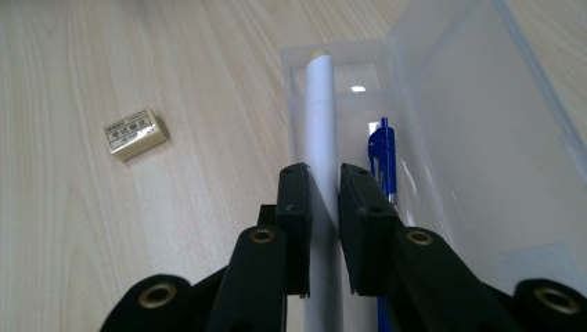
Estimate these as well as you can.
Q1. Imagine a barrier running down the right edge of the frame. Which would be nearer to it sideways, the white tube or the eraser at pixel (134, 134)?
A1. the white tube

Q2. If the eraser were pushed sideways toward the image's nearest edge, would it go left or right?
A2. left

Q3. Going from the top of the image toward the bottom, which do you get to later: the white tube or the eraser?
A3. the white tube

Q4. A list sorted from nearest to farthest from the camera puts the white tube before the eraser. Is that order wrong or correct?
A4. correct

